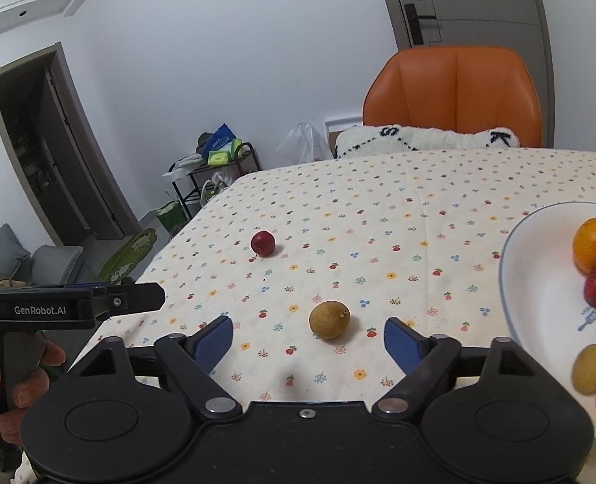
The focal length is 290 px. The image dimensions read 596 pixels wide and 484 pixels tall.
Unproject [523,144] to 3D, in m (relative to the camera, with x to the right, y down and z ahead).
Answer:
(0.462, -0.206, 0.450)

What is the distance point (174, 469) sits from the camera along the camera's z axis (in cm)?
3.6

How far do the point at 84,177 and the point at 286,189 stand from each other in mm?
2759

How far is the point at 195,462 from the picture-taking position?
0.125 ft

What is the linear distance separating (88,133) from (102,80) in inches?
19.02

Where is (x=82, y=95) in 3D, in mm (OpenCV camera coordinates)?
(-1944, -1324, 1855)

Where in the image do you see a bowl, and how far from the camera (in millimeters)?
(535, 305), 142 millimeters

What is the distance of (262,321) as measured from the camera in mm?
224

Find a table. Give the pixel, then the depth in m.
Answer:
(417, 195), 0.308 m

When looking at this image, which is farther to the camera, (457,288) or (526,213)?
(526,213)

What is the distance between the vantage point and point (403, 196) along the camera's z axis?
315 mm

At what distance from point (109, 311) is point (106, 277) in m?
2.411

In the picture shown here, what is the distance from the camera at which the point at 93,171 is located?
7.126 ft

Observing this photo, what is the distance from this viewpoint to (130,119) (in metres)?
1.996

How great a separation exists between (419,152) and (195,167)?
1.738m

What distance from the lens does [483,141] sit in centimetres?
50.8

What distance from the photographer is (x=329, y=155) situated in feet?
5.229

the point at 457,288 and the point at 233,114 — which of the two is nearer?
the point at 457,288

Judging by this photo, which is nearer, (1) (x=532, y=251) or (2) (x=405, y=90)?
(1) (x=532, y=251)
